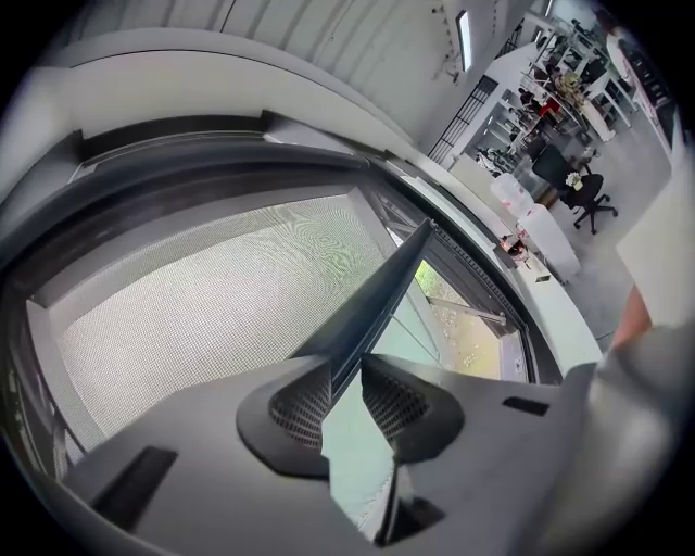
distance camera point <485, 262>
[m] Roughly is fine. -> 0.41 metres.
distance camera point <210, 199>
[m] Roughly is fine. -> 0.19 metres.
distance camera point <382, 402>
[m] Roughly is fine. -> 0.08 metres.
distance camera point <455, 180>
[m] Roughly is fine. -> 2.18 metres.
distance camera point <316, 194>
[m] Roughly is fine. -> 0.41 metres.
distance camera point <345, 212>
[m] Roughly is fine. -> 0.51 metres.
